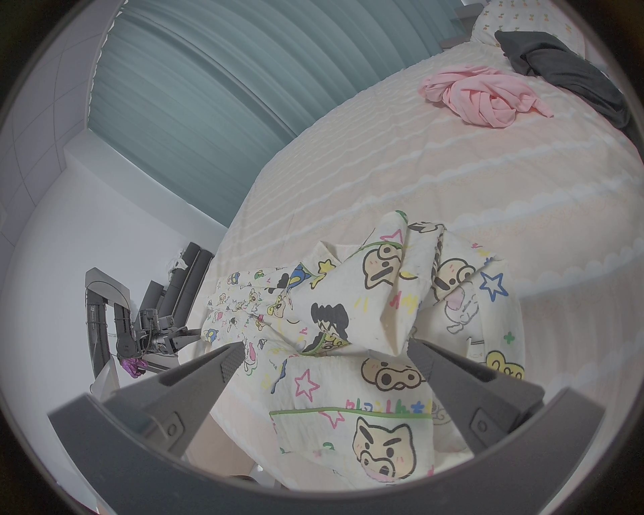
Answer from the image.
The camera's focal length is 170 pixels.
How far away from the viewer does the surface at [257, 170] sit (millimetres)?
approximately 1534 mm
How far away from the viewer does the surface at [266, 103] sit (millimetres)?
approximately 1009 mm
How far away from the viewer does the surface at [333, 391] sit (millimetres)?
approximately 113 mm
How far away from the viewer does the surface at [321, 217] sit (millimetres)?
approximately 319 mm
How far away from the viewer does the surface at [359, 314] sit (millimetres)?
approximately 104 mm
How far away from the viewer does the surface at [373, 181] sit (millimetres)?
approximately 267 mm
